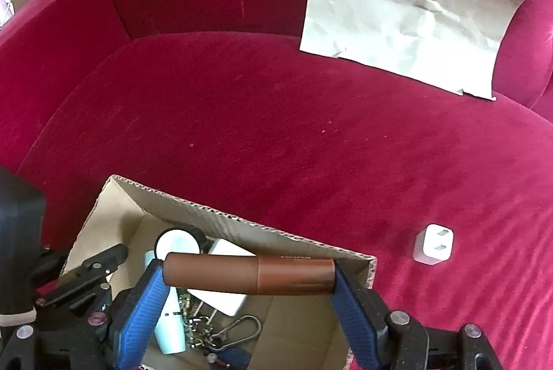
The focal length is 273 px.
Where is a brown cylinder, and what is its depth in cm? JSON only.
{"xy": [249, 273], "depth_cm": 10.0}
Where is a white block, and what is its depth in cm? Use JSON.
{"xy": [224, 300], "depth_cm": 18.8}
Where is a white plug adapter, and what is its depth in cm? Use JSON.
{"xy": [433, 243], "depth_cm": 18.2}
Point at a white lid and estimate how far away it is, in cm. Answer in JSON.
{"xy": [178, 242], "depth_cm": 19.2}
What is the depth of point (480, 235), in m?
0.197
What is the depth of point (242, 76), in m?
0.329
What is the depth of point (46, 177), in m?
0.301
